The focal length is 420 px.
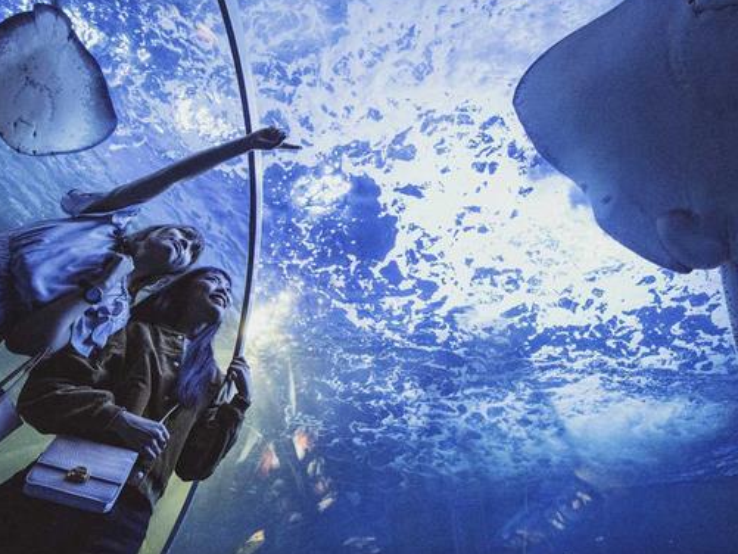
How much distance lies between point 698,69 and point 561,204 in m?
3.66

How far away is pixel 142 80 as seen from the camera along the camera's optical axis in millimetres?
5810

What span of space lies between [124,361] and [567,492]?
24.8 metres

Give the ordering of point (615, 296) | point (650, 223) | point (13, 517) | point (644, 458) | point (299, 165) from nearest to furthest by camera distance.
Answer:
point (13, 517) < point (650, 223) < point (299, 165) < point (615, 296) < point (644, 458)

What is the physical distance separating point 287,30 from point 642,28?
11.4ft

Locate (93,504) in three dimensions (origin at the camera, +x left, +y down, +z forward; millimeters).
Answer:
(806, 665, 1198)

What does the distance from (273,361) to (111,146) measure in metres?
6.45

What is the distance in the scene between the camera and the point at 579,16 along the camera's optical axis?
13.8ft

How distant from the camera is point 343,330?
31.9 feet

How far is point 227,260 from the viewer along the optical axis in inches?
297

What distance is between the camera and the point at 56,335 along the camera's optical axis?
1.33 m

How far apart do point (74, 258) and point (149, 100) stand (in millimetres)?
5541

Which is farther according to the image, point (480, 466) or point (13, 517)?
point (480, 466)

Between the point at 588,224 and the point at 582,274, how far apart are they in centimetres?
130

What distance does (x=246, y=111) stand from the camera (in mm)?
2912

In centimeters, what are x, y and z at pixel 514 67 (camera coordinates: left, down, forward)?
(-161, -233, 467)

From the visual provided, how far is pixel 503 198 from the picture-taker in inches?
240

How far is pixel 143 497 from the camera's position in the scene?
156 centimetres

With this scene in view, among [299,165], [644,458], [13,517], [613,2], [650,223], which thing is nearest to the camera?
[13,517]

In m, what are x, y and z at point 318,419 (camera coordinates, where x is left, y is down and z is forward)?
(1.76, 4.93, 14.48)

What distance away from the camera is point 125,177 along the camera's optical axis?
762 cm

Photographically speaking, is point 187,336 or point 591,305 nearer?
point 187,336

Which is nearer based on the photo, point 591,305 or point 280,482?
point 591,305
